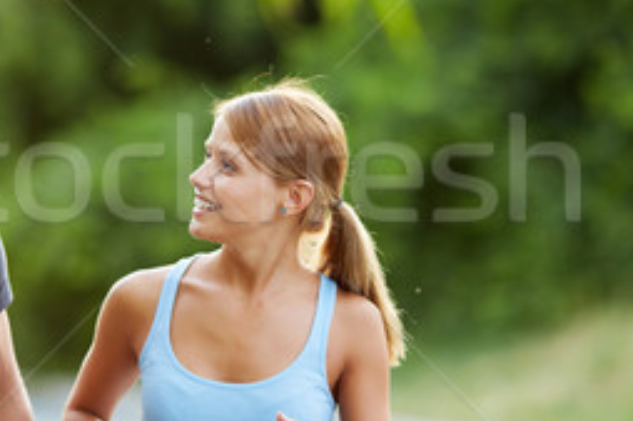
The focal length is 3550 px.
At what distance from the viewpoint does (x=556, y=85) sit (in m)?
37.9

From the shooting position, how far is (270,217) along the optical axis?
16.3 feet

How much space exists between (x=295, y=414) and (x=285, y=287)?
0.28 m

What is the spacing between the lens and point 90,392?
5.19 m

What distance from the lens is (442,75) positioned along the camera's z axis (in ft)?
115

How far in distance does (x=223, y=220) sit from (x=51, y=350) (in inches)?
1187

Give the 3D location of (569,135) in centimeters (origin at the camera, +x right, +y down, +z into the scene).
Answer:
(262, -78, 3683)

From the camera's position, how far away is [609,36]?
35725 mm

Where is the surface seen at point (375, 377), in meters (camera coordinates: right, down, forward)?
(0.08, 0.23, 4.93)

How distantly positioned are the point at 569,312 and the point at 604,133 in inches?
99.1

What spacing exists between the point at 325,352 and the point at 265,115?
356mm

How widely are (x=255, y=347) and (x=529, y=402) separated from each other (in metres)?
23.0

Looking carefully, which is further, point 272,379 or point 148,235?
point 148,235

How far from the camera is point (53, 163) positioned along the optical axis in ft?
114

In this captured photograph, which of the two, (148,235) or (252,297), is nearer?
(252,297)

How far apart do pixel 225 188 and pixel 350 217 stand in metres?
0.26

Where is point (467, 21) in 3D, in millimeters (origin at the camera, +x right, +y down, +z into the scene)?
(1558, -1958, 36672)

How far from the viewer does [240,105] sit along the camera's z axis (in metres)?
4.98

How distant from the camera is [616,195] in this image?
35.7m

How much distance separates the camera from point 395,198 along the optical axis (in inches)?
1442
